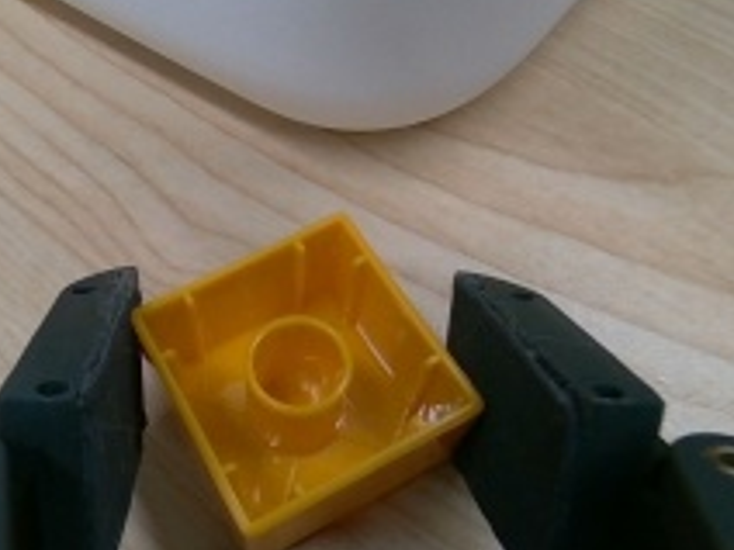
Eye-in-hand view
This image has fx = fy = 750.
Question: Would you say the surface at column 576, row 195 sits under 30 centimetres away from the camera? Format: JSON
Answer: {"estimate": true}

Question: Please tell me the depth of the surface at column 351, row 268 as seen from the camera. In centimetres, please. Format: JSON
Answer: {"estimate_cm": 9.8}

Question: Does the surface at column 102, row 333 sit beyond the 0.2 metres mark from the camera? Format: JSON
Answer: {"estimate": false}

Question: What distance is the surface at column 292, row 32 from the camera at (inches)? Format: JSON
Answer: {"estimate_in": 4.2}

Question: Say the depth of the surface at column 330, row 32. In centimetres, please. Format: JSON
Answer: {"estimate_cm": 10.6}

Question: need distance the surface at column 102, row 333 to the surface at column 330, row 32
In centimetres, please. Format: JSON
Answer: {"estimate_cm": 5.4}

